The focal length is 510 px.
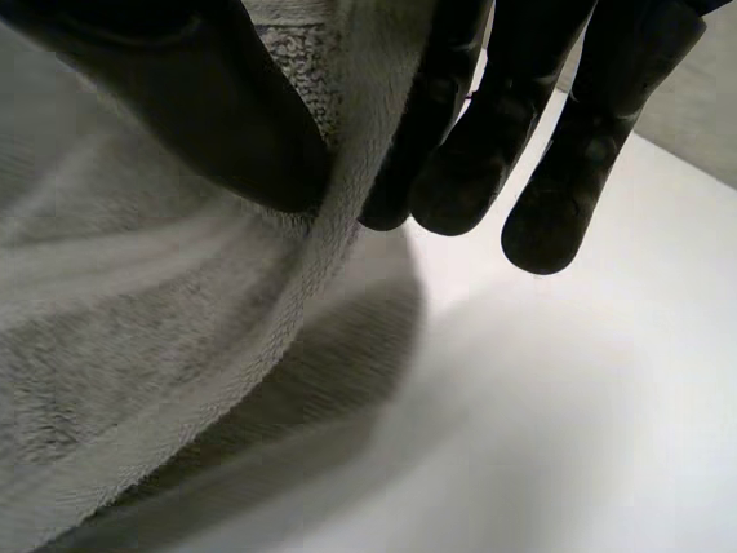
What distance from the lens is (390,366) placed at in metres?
0.26

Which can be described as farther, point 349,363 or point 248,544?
point 349,363

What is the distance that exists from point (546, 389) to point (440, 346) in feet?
0.20

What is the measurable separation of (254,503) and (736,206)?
1.788 feet

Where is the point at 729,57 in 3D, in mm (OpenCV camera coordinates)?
(372, -226, 508)

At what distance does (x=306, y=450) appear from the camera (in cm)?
22.2

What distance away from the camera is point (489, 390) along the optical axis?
0.846 feet

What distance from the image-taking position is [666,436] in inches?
10.23

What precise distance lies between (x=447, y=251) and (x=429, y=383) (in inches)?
3.97

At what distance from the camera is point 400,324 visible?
0.903 feet

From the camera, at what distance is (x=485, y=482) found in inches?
8.82

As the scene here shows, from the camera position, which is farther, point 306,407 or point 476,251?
point 476,251

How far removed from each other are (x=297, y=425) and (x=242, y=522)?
46mm

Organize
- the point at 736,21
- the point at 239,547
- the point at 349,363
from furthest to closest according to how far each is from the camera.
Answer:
the point at 736,21 > the point at 349,363 > the point at 239,547

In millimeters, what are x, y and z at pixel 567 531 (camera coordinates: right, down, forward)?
(86, 110, 217)

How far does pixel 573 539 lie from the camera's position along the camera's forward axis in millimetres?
215

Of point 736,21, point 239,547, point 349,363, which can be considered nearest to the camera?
point 239,547

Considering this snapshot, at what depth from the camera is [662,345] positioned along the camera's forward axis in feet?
1.01

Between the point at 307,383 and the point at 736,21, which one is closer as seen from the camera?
the point at 307,383

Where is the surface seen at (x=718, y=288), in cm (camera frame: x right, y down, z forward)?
(26.4, 0.9, 37.4)

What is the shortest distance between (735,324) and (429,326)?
0.23 m

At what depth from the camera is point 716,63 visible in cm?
51.8

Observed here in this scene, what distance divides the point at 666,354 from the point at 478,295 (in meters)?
0.12
